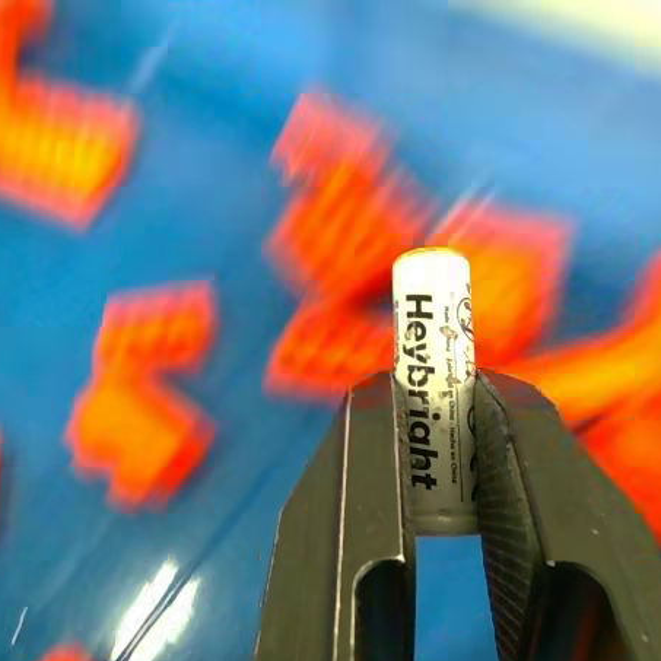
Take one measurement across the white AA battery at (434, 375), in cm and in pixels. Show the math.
Actual size ~ 4.7 cm
Edge pixels: (432, 248), (438, 534)
Apparent size = sqrt((438 - 432)**2 + (534 - 248)**2) = 286 px
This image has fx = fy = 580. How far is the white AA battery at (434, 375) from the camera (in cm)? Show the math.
Depth = focal length * actual size / apparent size = 580 * 4.7 / 286 = 9.5 cm
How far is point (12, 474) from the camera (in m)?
0.169
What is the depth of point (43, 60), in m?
0.231
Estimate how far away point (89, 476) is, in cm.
16.7
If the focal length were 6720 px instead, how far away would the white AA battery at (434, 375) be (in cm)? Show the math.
Depth = focal length * actual size / apparent size = 6720 * 4.7 / 286 = 110.4 cm
